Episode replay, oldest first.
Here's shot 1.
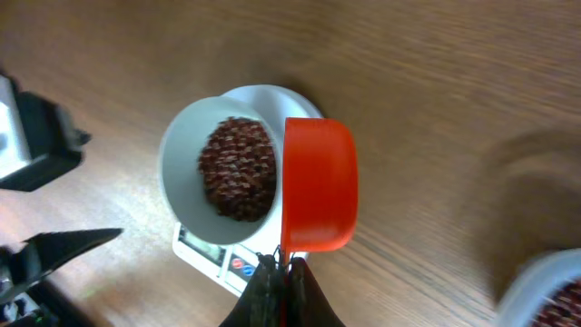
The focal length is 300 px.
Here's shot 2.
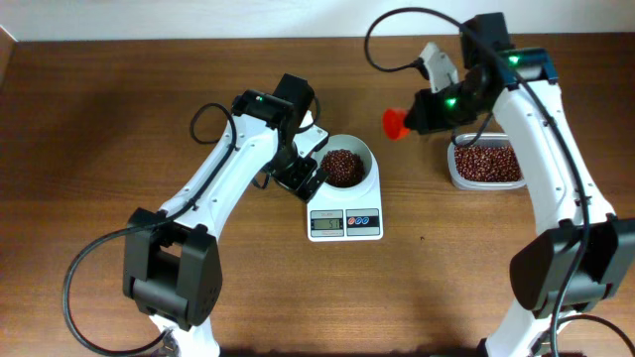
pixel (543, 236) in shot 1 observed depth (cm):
22.1
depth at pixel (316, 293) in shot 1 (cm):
6.8
